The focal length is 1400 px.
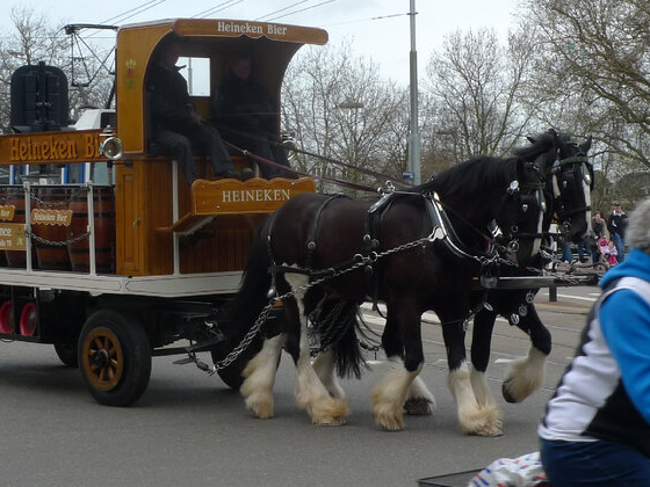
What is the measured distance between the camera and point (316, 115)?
186ft

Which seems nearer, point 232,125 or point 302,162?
point 232,125

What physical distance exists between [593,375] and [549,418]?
0.57ft

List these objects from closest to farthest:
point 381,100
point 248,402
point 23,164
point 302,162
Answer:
point 248,402 → point 23,164 → point 302,162 → point 381,100

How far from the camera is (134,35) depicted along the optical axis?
11361mm

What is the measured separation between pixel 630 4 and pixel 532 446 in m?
30.0

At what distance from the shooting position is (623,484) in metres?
3.45

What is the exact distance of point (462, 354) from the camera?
9.72 metres

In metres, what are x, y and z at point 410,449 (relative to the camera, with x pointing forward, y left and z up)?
(9.24, -0.56, -1.36)

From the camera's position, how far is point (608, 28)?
3760 centimetres

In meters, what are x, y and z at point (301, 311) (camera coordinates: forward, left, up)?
(10.81, 0.18, -0.52)

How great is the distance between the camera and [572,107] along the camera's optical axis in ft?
126

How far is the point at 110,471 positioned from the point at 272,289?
2.66 metres

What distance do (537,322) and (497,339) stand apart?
734 centimetres

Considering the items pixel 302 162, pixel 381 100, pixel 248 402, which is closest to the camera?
pixel 248 402

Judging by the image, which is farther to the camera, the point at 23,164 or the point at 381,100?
the point at 381,100

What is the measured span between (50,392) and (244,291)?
2.68m

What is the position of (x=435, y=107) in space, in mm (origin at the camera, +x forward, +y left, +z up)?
(57353, -4545, 5589)

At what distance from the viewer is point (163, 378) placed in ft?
44.8

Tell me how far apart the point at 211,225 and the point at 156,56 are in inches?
56.8

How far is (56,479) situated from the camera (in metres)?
8.47

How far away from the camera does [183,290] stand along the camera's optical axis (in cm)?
1117

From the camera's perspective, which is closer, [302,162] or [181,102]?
[181,102]
